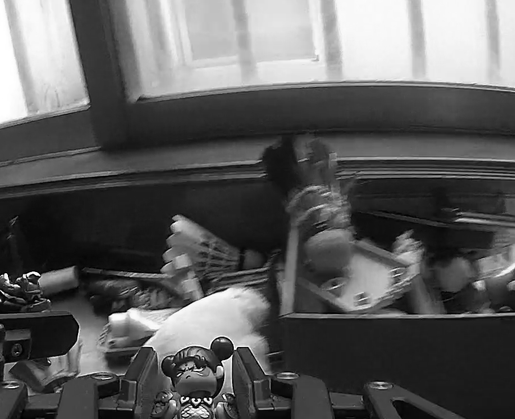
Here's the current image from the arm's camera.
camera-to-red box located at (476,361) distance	16.8 centimeters.
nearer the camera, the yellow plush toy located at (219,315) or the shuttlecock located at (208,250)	The yellow plush toy.
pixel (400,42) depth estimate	52.2 centimeters.
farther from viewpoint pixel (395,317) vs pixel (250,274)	Pixel (250,274).
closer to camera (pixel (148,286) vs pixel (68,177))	Pixel (148,286).
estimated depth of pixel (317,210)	23.7 centimeters.
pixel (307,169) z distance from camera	24.5 centimeters.
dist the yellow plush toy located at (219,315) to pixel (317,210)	8.4 centimeters.
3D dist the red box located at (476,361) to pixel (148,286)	25.3 centimeters.
